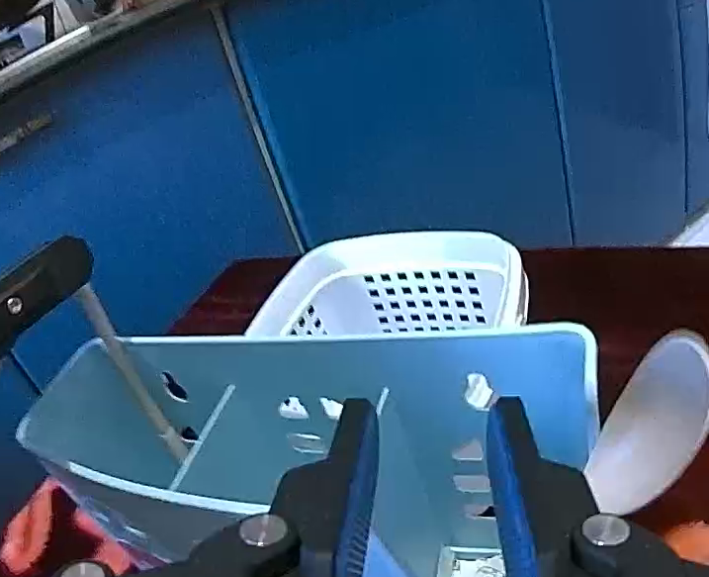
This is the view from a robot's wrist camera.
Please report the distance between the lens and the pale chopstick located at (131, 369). 23.2 centimetres
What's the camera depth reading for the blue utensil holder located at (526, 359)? 16.8 centimetres
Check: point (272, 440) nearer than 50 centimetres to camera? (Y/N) Y
